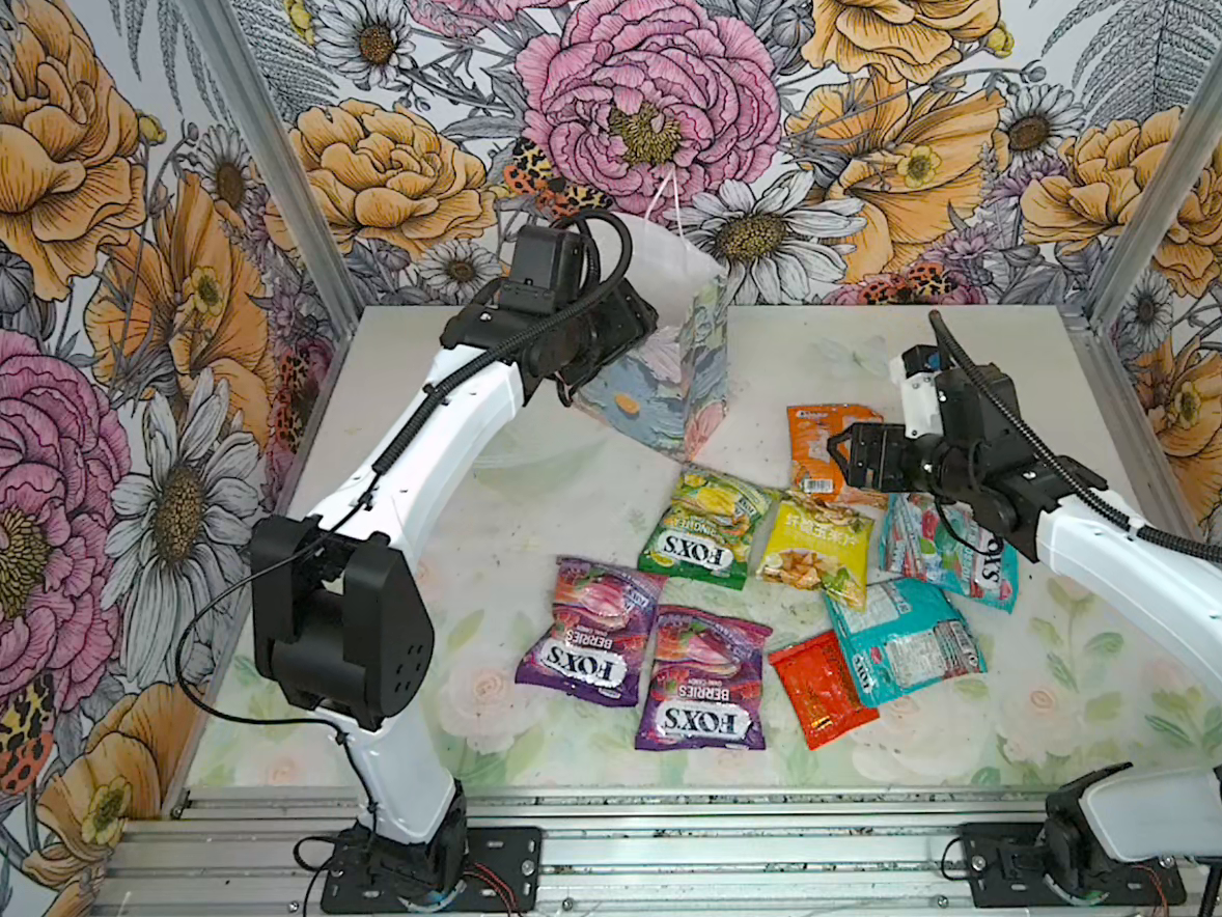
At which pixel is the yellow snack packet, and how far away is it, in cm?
(815, 545), 94.3 cm
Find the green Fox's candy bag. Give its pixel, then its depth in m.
(706, 534), 0.954 m
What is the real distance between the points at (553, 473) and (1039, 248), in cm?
79.7
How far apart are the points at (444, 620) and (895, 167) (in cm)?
82.2
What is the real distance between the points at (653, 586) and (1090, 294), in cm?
85.8
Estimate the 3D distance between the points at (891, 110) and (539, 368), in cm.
64.4
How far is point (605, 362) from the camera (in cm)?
79.3
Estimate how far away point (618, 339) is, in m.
0.78
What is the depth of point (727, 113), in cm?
102.5
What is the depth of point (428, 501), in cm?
52.6
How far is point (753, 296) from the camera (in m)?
1.27
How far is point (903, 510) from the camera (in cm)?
97.2
